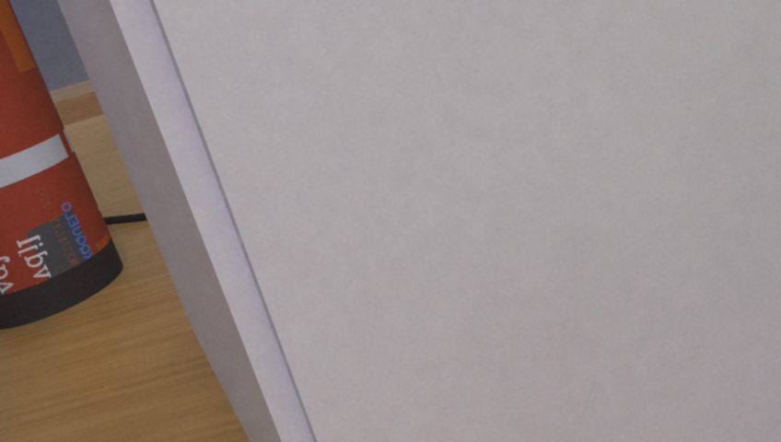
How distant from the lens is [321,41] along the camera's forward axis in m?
0.097

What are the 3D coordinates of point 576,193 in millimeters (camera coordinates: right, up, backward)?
(27, 4, -117)

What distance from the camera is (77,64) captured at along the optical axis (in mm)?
3852

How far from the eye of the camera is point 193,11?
0.091 m

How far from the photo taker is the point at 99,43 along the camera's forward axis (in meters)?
0.138

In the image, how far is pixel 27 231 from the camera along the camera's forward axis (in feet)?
1.059

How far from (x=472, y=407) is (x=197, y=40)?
2.52 inches

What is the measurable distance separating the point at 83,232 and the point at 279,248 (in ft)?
0.872

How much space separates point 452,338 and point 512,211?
2.0cm

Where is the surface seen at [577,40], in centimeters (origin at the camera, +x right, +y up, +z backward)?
(2.6, 2.5, -11.1)

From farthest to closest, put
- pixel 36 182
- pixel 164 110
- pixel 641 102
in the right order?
pixel 36 182 > pixel 641 102 > pixel 164 110

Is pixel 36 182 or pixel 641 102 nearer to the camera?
pixel 641 102

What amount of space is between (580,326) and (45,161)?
0.268 meters

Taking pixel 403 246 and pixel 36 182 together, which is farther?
pixel 36 182

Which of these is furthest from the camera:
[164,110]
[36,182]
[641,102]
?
[36,182]

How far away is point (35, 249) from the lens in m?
0.325

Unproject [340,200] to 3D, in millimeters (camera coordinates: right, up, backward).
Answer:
(-6, 3, -103)

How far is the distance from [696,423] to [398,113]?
0.255ft

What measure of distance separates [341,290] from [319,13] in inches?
1.38

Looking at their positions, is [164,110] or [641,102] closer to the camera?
[164,110]

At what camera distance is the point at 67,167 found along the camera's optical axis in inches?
13.30

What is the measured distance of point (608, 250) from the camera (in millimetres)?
121

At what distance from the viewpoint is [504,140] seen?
4.34 inches
